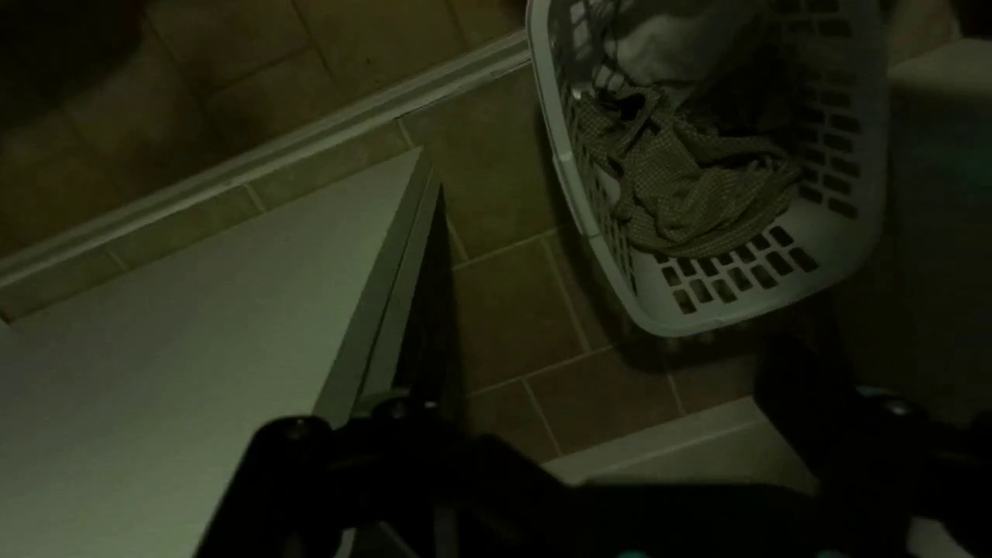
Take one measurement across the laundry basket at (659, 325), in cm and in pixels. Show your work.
True span ≈ 47.7 cm
Opposite edges: (555, 168), (886, 168)
Apparent span = 886 - 555 = 331 px
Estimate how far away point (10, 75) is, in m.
1.251
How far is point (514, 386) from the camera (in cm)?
129.0
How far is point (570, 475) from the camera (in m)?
1.374
